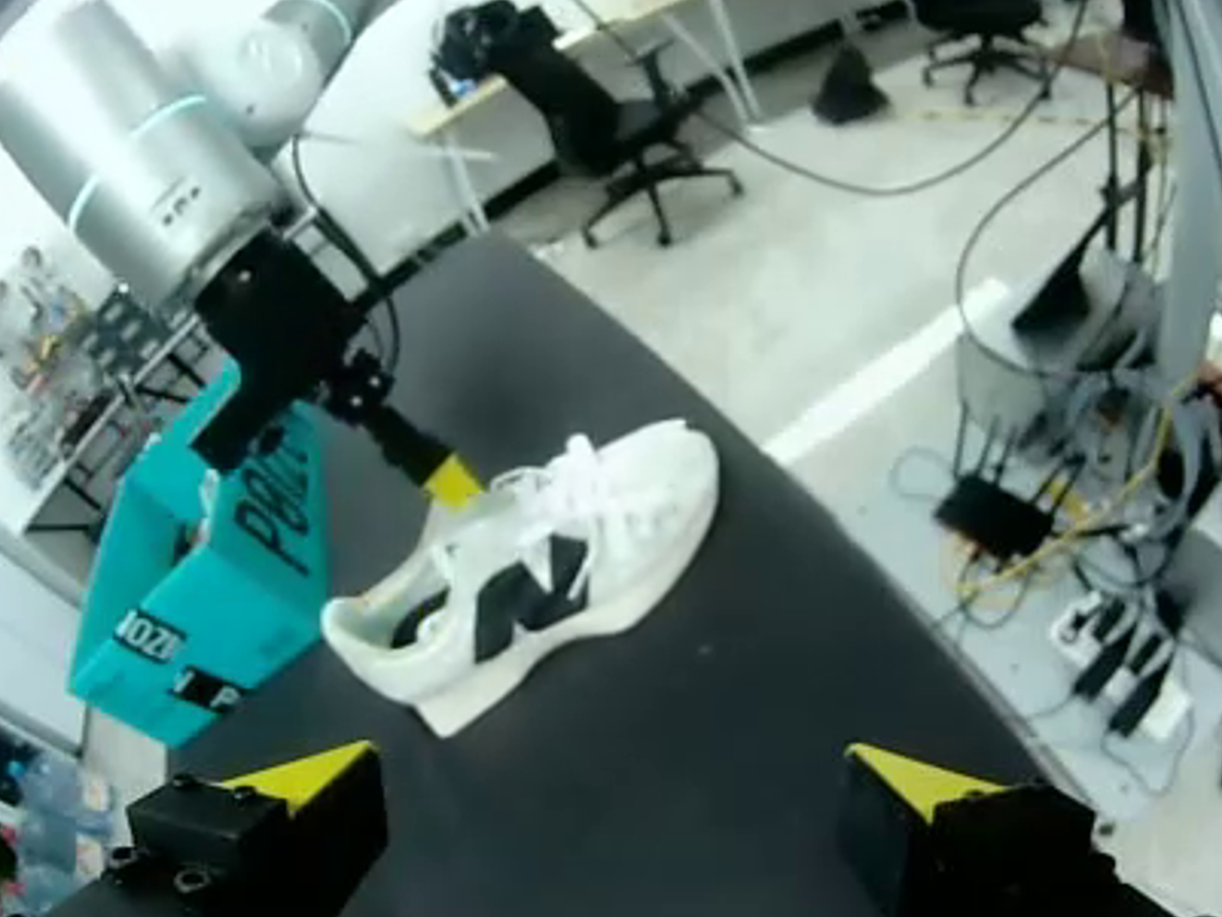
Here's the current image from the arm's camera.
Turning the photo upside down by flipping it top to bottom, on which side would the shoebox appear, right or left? left
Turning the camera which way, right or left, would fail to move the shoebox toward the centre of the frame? right
